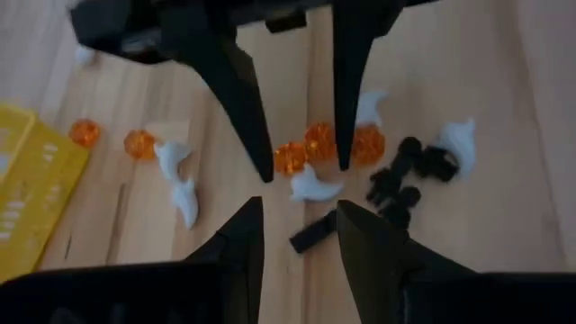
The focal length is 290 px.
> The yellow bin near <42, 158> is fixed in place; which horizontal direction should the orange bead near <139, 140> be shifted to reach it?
Left
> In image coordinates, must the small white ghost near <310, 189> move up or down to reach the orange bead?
Up
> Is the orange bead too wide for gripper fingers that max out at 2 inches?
Nope
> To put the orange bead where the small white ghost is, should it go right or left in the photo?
Right
